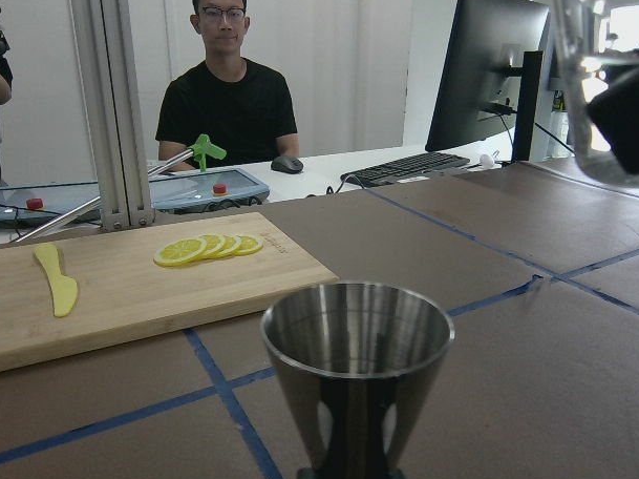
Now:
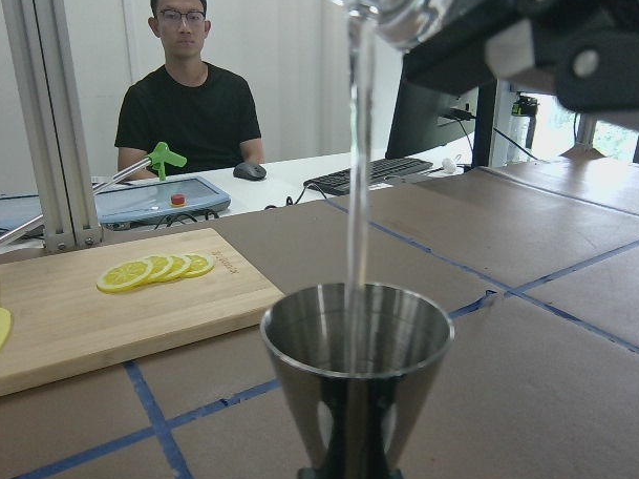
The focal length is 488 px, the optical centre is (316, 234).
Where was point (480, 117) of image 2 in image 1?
[520, 112]
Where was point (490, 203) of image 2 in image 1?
[532, 195]
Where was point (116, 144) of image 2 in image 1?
[157, 137]
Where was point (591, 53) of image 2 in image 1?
out of view
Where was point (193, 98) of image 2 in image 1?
[232, 93]
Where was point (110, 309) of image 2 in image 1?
[168, 281]
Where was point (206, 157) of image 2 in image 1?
[243, 151]
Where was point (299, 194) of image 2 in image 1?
[338, 186]
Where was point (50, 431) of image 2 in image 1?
[120, 386]
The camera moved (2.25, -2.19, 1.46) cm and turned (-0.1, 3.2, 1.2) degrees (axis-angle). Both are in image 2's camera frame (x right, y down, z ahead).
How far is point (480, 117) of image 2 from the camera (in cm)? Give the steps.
In image 1: (520, 112)
Lens distortion: small
Without the rotation = (520, 112) rotated by (0.1, -3.2, -1.2) degrees = (486, 110)
Parallax in y = 110 - 117 = -7 px, too small to triangulate
Depth by eye: about 114.5 cm
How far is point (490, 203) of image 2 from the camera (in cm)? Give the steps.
In image 1: (532, 195)
Lens distortion: small
Without the rotation = (532, 195) rotated by (0.1, -3.2, -1.2) degrees = (499, 191)
Parallax in y = 191 - 203 = -12 px
Pixels from centre = 191 - 234 = -43 px
Depth = (focal length * move down - pixels from centre * move ahead) / parallax = (488 * (-2.19) - (-43) * 1.46) / (-12) = (-1068.72 - (-62.78)) / (-12) = -1005.94 / (-12) = 83.8 cm
